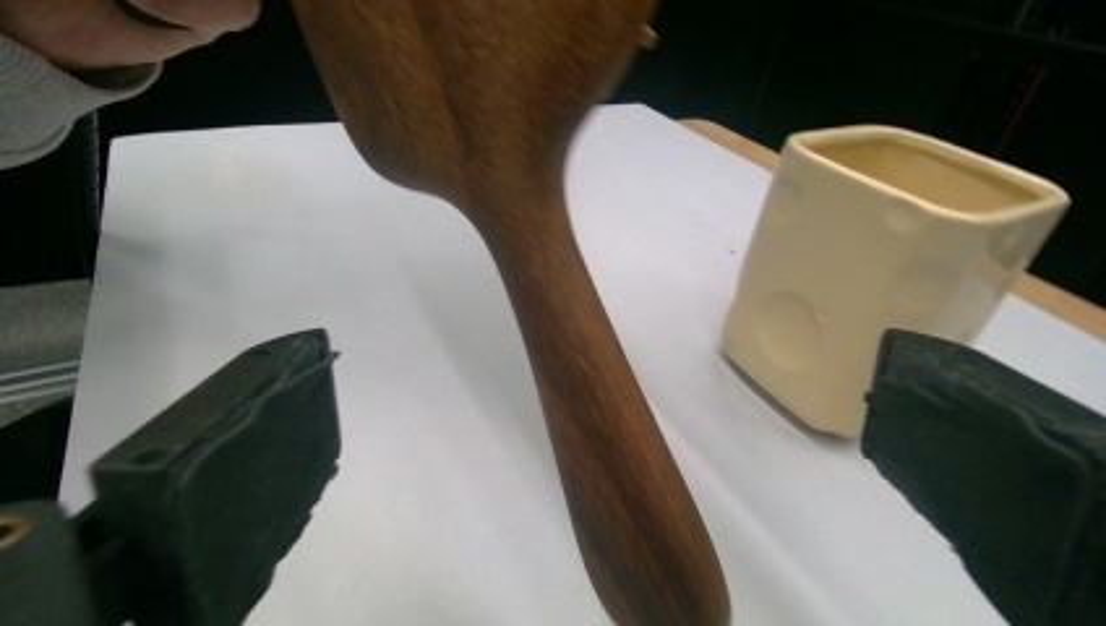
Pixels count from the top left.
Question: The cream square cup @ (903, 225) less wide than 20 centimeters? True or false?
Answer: True.

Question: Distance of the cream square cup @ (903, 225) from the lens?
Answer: Its depth is about 7.3 inches.

